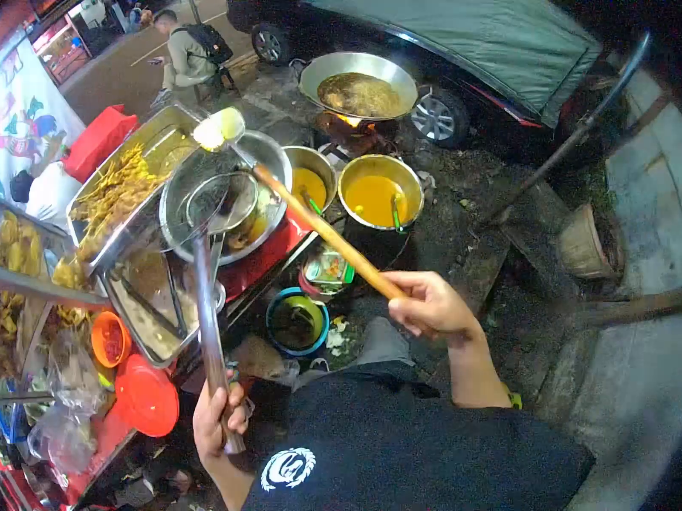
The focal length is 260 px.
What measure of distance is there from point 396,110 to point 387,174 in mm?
344

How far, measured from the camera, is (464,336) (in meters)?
0.319

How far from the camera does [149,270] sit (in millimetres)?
559

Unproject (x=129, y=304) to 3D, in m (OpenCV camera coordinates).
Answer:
(-0.534, 0.122, 0.498)

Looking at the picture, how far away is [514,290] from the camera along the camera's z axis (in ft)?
4.820

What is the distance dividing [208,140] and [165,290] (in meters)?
0.378

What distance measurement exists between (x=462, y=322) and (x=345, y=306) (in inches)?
48.06

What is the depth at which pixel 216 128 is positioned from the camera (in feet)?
1.560

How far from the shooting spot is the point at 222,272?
1.921 feet

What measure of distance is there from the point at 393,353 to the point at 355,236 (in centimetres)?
85.4

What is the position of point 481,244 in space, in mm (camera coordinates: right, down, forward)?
(985, -79, 1643)

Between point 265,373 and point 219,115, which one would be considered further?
point 265,373

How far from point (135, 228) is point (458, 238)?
1821 millimetres

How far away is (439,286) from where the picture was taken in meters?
0.326

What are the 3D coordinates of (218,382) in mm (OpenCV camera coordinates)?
(-164, 172, 297)

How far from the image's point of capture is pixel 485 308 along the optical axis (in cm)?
147.1

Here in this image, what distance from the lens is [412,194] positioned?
1.079 metres

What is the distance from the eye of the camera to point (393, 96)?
108.5cm

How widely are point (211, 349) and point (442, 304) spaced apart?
0.319 meters
